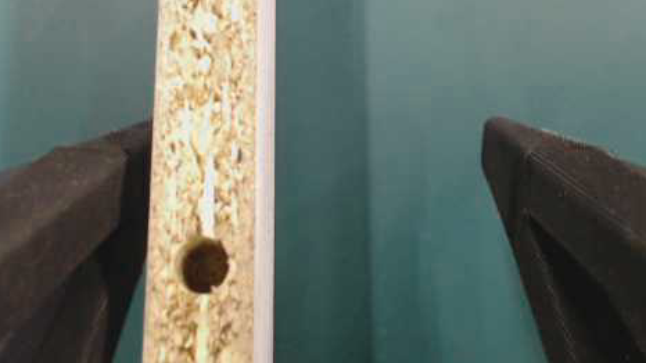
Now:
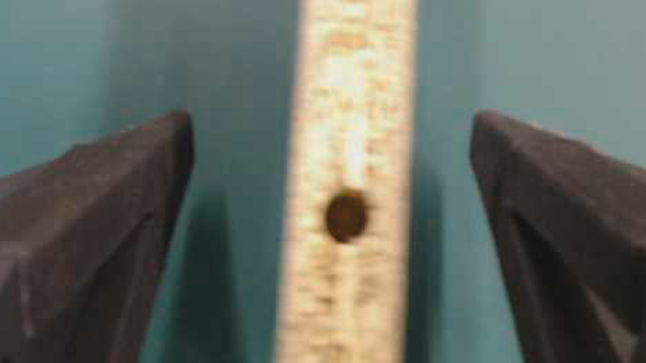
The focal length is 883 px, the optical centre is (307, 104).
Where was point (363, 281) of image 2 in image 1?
[218, 329]
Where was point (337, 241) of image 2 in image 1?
[193, 291]
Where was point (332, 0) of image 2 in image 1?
[180, 56]
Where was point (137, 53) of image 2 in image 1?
[35, 109]
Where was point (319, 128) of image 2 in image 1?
[174, 181]
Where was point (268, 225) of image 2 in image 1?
hidden
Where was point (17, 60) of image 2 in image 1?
out of view
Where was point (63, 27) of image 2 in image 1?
out of view
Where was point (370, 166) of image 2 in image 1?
[220, 216]
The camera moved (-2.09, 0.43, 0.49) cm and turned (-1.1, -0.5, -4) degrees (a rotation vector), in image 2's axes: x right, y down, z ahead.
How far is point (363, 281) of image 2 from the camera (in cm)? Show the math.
In image 1: (218, 329)
Lens distortion: small
Corrected for the turn = (218, 329) rotated by (1.1, 0.5, 4) degrees = (211, 304)
Disparity in x = 211 - 363 = -152 px
Pixels from centre = 211 - 307 = -96 px
Depth = (focal length · move right - pixels from centre · move ahead) / disparity = (883 · (-2.09) - (-96) · 0.49) / (-152) = (-1845.47 - (-47.04)) / (-152) = -1798.43 / (-152) = 11.8 cm
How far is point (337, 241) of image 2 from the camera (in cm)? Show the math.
In image 1: (193, 291)
Lens distortion: small
Corrected for the turn = (193, 291) rotated by (1.1, 0.5, 4) degrees = (189, 265)
Disparity in x = 189 - 337 = -148 px
Pixels from centre = 189 - 307 = -118 px
Depth = (focal length · move right - pixels from centre · move ahead) / disparity = (883 · (-2.09) - (-118) · 0.49) / (-148) = (-1845.47 - (-57.82)) / (-148) = -1787.65 / (-148) = 12.1 cm
